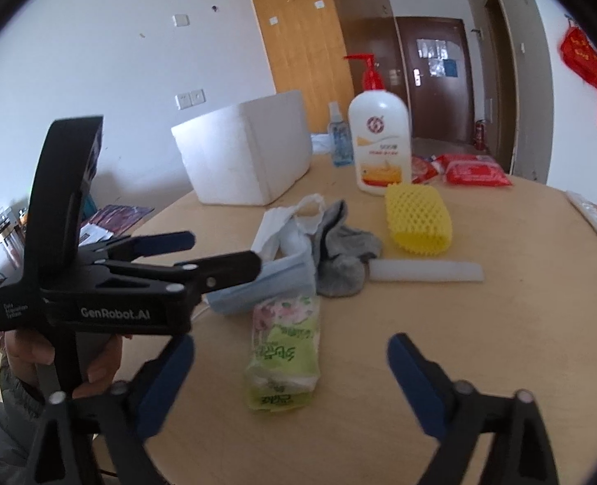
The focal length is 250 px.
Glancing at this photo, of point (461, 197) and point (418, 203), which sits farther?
point (461, 197)

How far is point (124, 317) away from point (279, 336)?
96 mm

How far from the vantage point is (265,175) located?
361 millimetres

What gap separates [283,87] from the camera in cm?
159.1

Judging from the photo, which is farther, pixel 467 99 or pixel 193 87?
pixel 467 99

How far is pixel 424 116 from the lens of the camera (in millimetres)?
3168

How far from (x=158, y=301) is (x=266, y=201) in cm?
30.7

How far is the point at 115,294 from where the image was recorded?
7.5cm

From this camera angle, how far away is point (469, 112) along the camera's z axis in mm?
2720

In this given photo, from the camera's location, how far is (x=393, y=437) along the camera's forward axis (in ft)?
0.340

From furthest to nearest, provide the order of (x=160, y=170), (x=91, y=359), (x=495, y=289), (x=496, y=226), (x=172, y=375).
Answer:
(x=160, y=170) → (x=496, y=226) → (x=495, y=289) → (x=91, y=359) → (x=172, y=375)

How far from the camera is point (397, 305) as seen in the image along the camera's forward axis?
184mm

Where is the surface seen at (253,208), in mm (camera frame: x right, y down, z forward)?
(-70, -54, 388)

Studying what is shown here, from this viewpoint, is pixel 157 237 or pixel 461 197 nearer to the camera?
pixel 157 237

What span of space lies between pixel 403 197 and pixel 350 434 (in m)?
0.231

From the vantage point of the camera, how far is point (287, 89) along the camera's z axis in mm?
1589

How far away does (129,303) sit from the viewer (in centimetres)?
7.7

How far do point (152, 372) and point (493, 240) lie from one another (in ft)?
1.026

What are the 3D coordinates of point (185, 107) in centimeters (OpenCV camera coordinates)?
(-57.9, -71.9, 108.9)

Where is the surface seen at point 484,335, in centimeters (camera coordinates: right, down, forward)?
(13.9, 6.5, 14.0)

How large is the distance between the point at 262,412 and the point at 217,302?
0.091m

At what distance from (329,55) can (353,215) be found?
5.072ft

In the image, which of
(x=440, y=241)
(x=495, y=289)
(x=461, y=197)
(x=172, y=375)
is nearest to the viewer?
(x=172, y=375)
